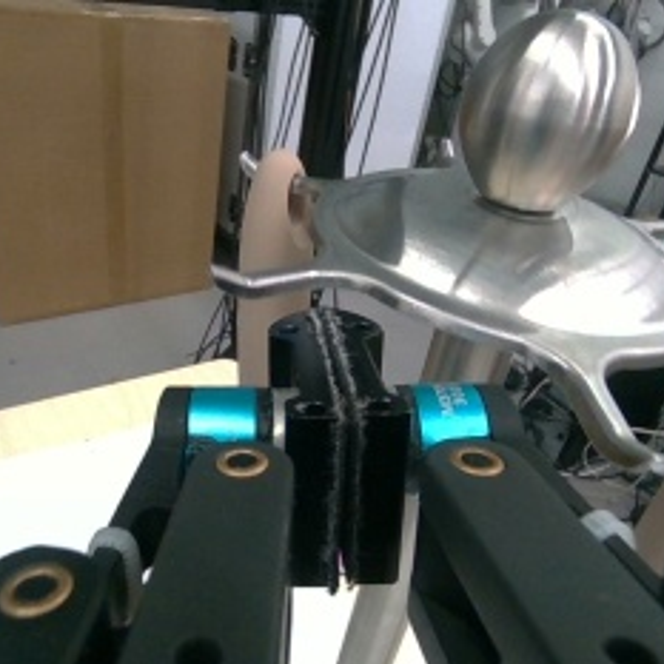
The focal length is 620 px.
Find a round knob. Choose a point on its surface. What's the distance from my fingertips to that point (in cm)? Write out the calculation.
Where the fingertips would meet: pixel (306, 376), depth ≈ 11.2 cm
Round knob: pixel (548, 115), depth ≈ 11.1 cm
Forward = object depth − fingertip depth = 11.1 − 11.2 = -0.1 cm
Right of the fingertips ≈ 4.4 cm
Down from the fingertips ≈ -4.7 cm
Total distance = √(forward² + right² + down²) = √((-0.1)² + 4.4² + (-4.7)²) = 6.4 cm
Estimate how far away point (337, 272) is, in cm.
11.3
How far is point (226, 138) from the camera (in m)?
2.077
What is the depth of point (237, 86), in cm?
204.6
